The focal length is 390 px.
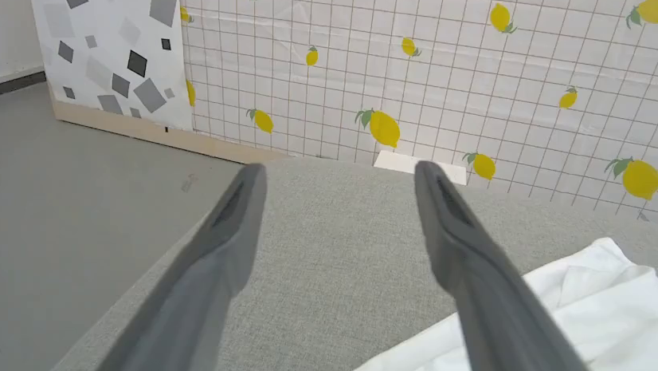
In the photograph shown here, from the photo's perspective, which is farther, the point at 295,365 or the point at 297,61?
the point at 297,61

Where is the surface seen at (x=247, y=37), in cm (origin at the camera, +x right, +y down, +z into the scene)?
(-21.0, -38.2, 96.9)

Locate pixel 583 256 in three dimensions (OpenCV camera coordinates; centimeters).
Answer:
(21.7, 6.0, 33.8)

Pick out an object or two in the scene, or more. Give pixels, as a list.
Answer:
- garment (613, 353)

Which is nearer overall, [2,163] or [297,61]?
[297,61]

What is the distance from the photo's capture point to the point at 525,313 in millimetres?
74

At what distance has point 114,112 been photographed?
122.9 centimetres

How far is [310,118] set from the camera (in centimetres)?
103.9

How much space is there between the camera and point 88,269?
0.81 metres

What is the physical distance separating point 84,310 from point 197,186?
435 millimetres

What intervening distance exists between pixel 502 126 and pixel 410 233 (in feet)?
2.09

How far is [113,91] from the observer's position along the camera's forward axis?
1182mm

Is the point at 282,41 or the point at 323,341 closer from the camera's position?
the point at 323,341

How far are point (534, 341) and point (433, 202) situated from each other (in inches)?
1.65

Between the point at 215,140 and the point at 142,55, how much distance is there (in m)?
0.32

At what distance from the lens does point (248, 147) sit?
3.758ft

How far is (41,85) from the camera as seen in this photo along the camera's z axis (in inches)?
65.95

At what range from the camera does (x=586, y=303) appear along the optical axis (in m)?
0.28
